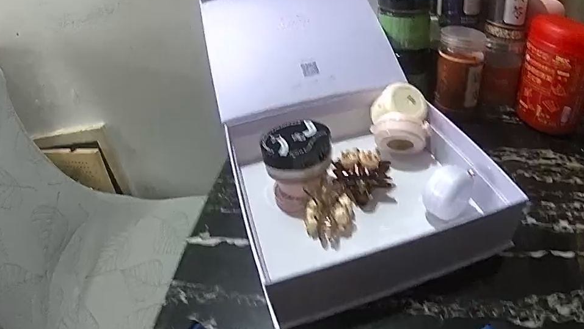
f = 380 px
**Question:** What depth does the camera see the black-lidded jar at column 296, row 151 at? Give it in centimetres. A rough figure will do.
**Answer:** 33 centimetres

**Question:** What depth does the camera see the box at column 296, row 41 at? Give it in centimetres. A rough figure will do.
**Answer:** 43 centimetres

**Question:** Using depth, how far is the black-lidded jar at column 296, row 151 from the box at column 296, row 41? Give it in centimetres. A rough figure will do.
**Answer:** 19 centimetres

